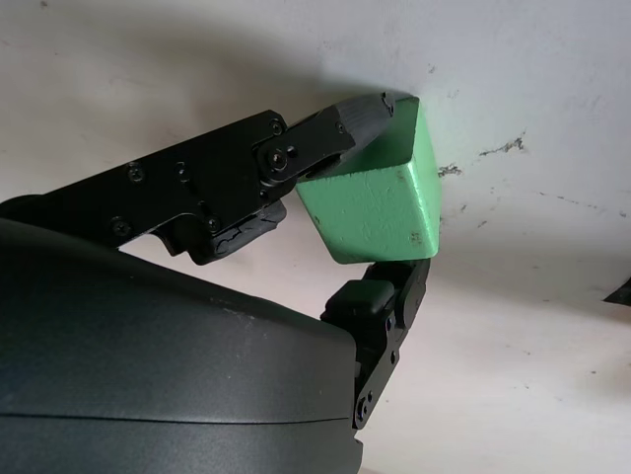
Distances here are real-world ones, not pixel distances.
As the crow flies, the spot at (x=323, y=96) to the spot at (x=374, y=85) is 0.9 inches.
The spot at (x=580, y=323) lies at roughly 9.3 inches from the camera.
Out of the spot at (x=374, y=85) and the spot at (x=19, y=116), closest to the camera is the spot at (x=374, y=85).
The distance from the camera to the spot at (x=323, y=96) comes out to 7.0 inches.
Seen from the camera, the spot at (x=602, y=87) lies at a depth of 5.8 inches.
When the spot at (x=143, y=75) and the spot at (x=558, y=43) are compared by distance to the camera, the closer is the spot at (x=558, y=43).
